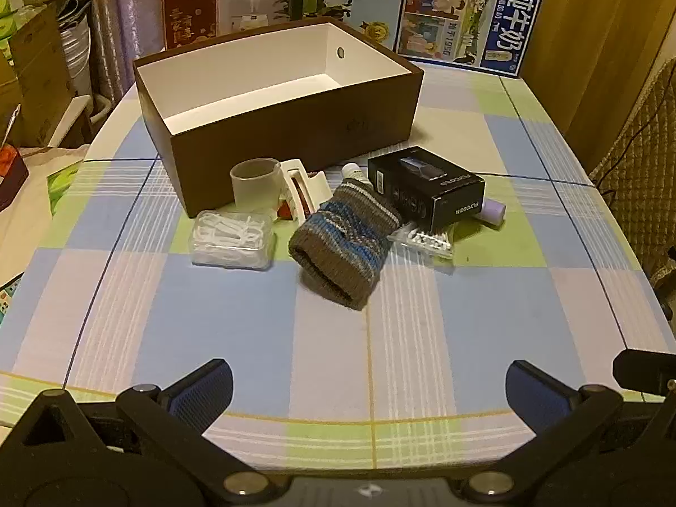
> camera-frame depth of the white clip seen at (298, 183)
The camera is 47.2 centimetres from the white clip seen at (298, 183).
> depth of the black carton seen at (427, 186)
The camera is 44.1 centimetres from the black carton seen at (427, 186).
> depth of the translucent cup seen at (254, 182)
The camera is 41.8 centimetres from the translucent cup seen at (254, 182).
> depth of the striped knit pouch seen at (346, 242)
The camera is 42.3 centimetres from the striped knit pouch seen at (346, 242).
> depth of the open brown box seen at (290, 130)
The camera is 46.3 centimetres from the open brown box seen at (290, 130).
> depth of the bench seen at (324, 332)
The camera is 38.9 centimetres from the bench seen at (324, 332).
